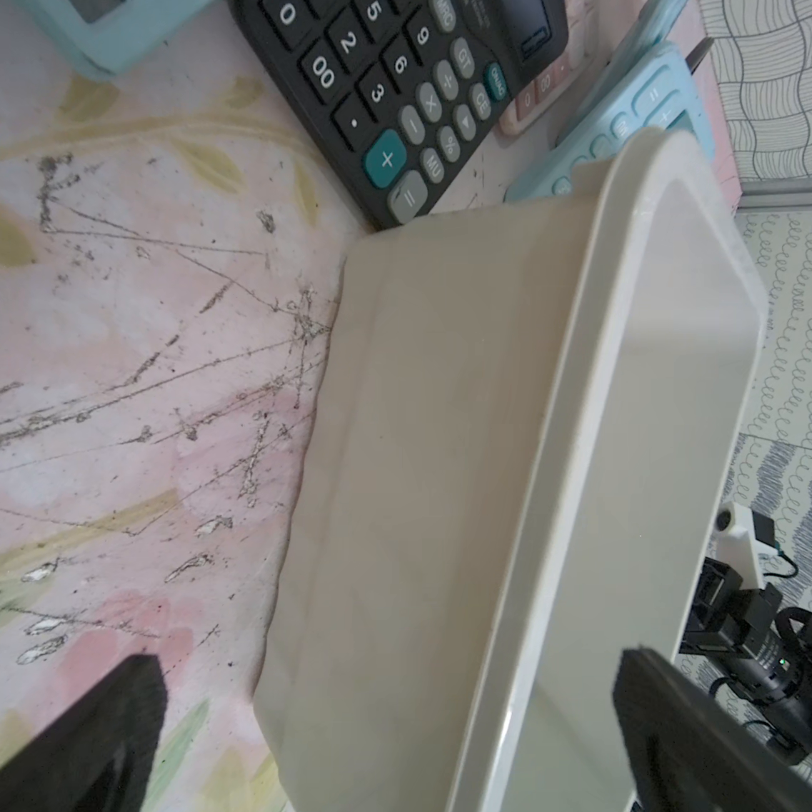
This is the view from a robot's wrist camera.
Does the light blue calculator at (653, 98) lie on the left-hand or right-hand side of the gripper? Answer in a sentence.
In the photo, the light blue calculator at (653, 98) is found to the right of the gripper.

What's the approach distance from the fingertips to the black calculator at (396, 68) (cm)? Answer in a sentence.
Measured along the approach axis, the fingertips are short of the black calculator at (396, 68) by 19.1 cm.

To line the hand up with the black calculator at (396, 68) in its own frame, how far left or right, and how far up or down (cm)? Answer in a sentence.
In the end effector's frame, pointing the fingers straight at the black calculator at (396, 68) calls for a shift of 0.3 cm to the right and 11.7 cm up.

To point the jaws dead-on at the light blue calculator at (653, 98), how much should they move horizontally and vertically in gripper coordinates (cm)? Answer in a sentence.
The alignment correction needed for the light blue calculator at (653, 98) in gripper coordinates is 15.0 cm to the right and 11.1 cm up.

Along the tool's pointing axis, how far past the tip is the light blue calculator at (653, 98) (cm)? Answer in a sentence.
The along-axis distance from the fingertips to the light blue calculator at (653, 98) works out to 25.6 cm.

